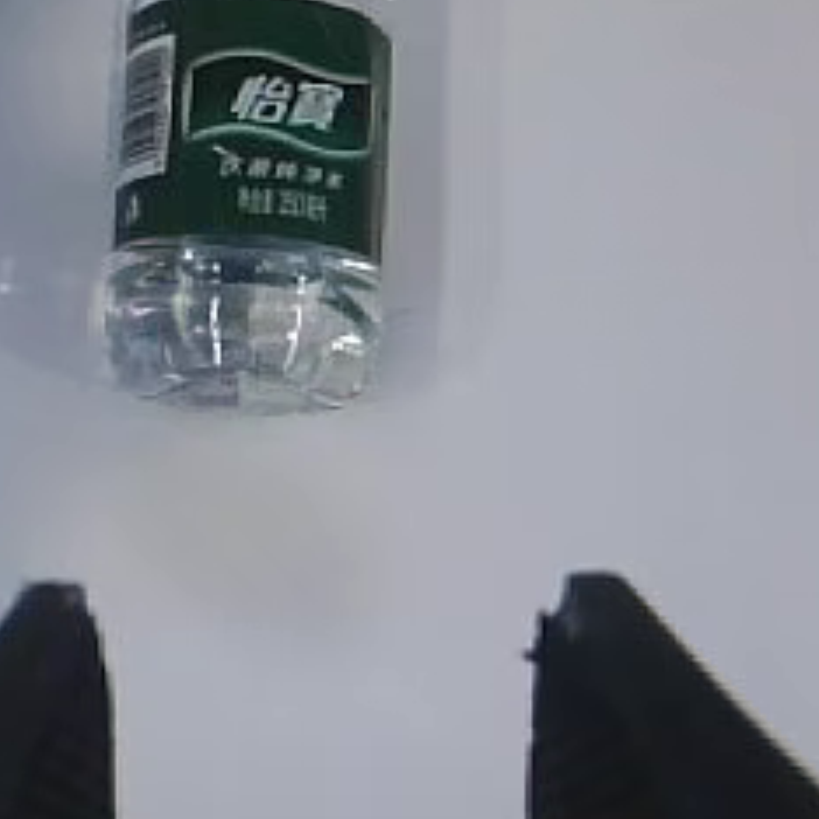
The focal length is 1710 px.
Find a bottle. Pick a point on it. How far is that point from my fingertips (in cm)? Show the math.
Where the fingertips would meet: pixel (317, 631), depth ≈ 12.1 cm
Bottle: pixel (250, 145), depth ≈ 35.5 cm
Ahead = object depth − fingertip depth = 35.5 − 12.1 = 23.4 cm
Right of the fingertips ≈ -1.6 cm
Down from the fingertips ≈ -5.2 cm
Total distance = √(ahead² + right² + down²) = √(23.4² + (-1.6)² + (-5.2)²) = 24.0 cm
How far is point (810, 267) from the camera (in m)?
0.424
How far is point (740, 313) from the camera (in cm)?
41.9
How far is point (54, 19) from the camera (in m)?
0.419
